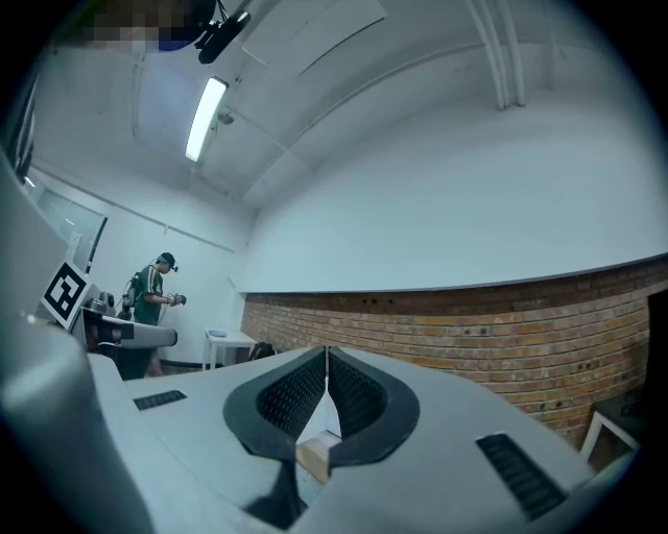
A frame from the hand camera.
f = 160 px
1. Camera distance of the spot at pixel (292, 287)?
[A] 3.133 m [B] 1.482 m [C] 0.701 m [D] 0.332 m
B
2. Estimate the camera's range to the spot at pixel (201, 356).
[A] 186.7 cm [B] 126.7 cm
A
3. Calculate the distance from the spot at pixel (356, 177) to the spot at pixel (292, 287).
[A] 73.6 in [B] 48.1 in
B
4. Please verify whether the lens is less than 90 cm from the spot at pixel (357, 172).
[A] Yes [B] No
B
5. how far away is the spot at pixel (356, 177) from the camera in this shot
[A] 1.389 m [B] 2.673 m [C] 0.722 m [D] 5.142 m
A
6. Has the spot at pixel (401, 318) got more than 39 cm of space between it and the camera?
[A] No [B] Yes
B
